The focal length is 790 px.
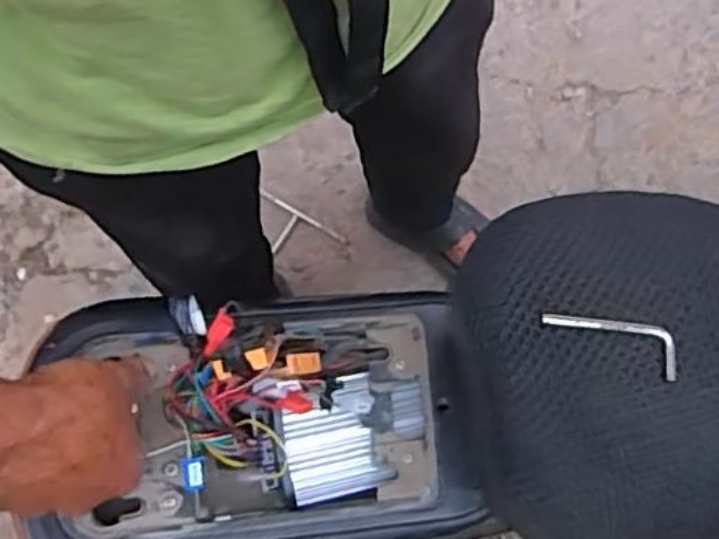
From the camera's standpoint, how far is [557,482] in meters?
0.397

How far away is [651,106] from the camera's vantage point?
132.4 cm

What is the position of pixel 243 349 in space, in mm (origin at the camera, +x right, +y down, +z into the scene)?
(-73, 55, 555)

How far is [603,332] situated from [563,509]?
0.098 m

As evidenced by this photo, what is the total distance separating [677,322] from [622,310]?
3.2cm

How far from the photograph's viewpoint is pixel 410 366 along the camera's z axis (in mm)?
602

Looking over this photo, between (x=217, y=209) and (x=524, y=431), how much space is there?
0.407m

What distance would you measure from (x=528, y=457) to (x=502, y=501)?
0.030m

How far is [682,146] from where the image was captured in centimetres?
131.4

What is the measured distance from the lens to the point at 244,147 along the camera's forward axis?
582 mm

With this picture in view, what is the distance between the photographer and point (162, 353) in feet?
1.999

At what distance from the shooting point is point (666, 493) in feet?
1.305

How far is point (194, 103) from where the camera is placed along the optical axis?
48.8 centimetres

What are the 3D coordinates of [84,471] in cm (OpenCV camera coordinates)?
(-13.6, 10.4, 43.7)

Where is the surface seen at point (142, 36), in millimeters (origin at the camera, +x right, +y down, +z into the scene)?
(-105, -117, 431)

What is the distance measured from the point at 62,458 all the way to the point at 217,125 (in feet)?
0.703

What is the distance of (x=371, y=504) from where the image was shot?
0.575 metres

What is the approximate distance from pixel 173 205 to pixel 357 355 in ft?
0.639
